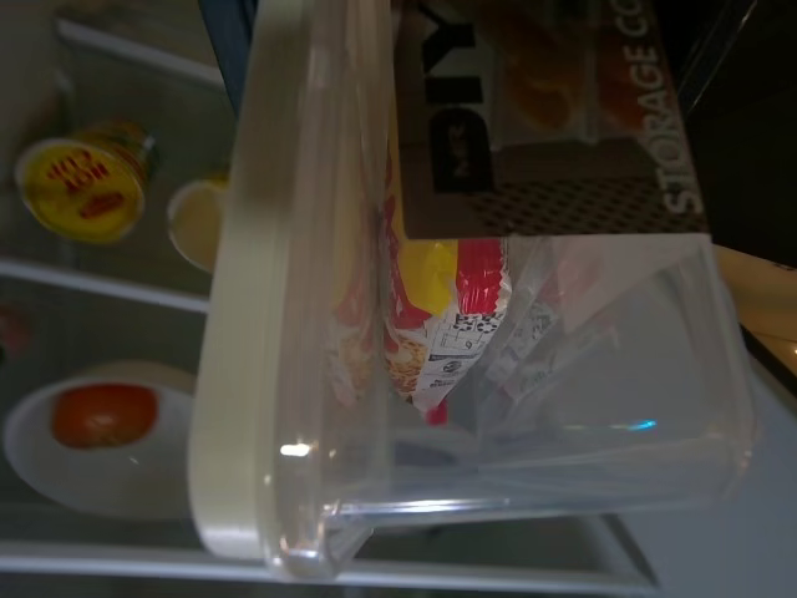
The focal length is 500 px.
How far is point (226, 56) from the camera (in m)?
0.080
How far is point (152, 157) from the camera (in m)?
0.426
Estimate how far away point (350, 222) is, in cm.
6.9
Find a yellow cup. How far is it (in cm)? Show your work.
Pixel: (81, 181)
Edges: (76, 132), (109, 242)
Size in the image = sqrt((109 - 76)^2 + (242 - 132)^2) = 115 px
True size: about 8.2 cm
Depth = focal length * true size / size in the image = 500 * 8.2 / 115 = 35.7 cm
